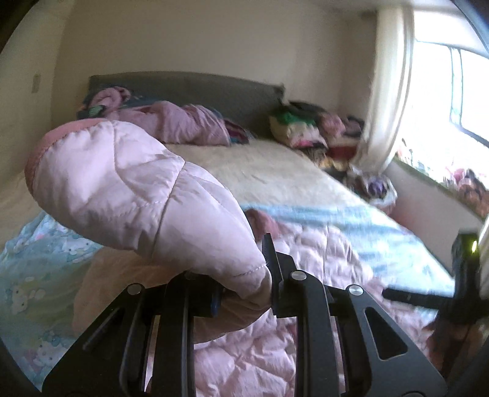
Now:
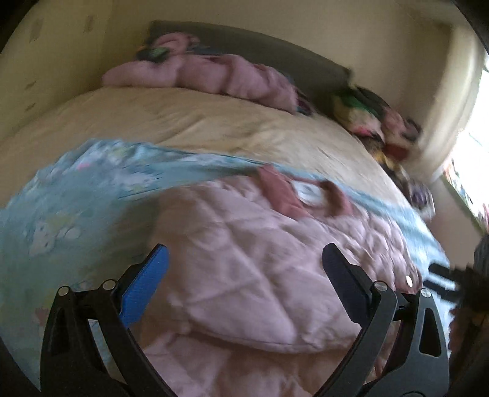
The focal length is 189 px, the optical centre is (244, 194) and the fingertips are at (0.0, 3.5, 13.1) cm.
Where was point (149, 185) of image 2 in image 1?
[88, 248]
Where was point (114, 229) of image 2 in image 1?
[67, 287]
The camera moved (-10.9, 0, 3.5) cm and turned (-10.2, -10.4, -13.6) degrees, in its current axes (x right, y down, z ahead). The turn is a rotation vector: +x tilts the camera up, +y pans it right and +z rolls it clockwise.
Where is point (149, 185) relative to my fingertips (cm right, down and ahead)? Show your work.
In image 1: (88, 248)
Lens distortion: too large to triangulate
Depth by eye ≈ 31.8 cm
Right of the camera ≈ -17.5 cm
Down from the camera ≈ -1.6 cm
Offset = (right, down, depth) - fingertips = (-17.5, -1.6, 31.8) - (0.0, 3.5, 13.1) = (-17.5, -5.1, 18.7) cm
Between the fingers? no
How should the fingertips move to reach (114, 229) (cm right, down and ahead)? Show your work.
In image 1: (67, 287)
Lens distortion: too large to triangulate
Depth by eye ≈ 23.5 cm
Right of the camera ≈ -19.8 cm
Down from the camera ≈ 5.3 cm
Offset = (right, down, depth) - fingertips = (-19.8, 5.3, 23.5) - (0.0, 3.5, 13.1) = (-19.8, 1.8, 10.4) cm
Between the fingers? no
